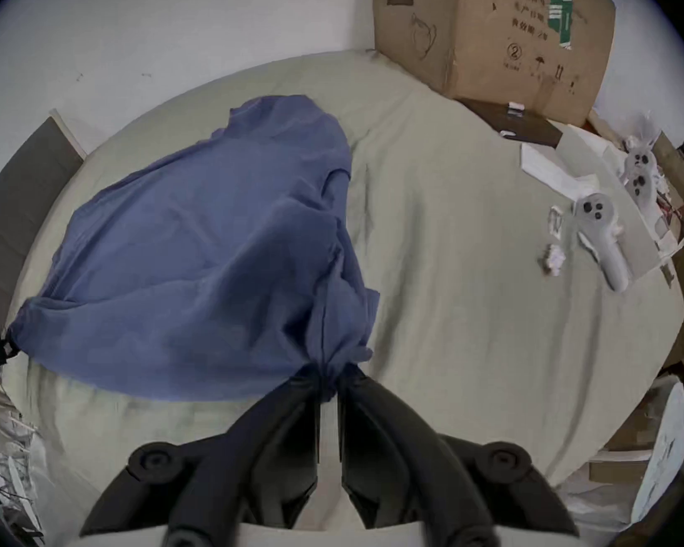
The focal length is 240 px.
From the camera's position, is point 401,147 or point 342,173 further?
point 401,147

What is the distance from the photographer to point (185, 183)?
0.252 m

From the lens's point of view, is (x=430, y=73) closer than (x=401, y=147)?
No

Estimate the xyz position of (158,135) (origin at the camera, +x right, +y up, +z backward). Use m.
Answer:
(-0.467, 0.357, -0.413)

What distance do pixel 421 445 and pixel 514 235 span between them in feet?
0.762

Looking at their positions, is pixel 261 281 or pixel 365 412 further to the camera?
pixel 261 281

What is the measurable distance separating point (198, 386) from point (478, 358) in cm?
20.9

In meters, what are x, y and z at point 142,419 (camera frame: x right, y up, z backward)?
(-0.180, -0.137, -0.136)

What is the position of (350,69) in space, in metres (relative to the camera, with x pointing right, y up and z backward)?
(0.030, 0.536, -0.471)

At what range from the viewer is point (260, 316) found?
0.506 ft

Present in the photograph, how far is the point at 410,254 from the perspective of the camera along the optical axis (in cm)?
19.7

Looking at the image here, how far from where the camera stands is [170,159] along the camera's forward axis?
11.42 inches

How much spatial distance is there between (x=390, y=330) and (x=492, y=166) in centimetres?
25.8

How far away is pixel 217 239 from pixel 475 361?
24.2 centimetres

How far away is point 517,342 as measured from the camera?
0.154 m

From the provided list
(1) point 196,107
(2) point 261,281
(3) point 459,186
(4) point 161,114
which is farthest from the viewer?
(4) point 161,114

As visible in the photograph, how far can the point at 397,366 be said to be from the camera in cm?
15.6

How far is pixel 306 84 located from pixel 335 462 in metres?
0.633

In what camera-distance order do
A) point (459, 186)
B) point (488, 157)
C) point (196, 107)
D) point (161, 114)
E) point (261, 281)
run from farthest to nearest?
point (161, 114)
point (196, 107)
point (488, 157)
point (459, 186)
point (261, 281)

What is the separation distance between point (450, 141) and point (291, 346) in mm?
327

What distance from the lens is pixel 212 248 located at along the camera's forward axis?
194 mm

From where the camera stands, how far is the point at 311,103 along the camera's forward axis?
327 mm

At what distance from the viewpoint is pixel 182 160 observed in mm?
280
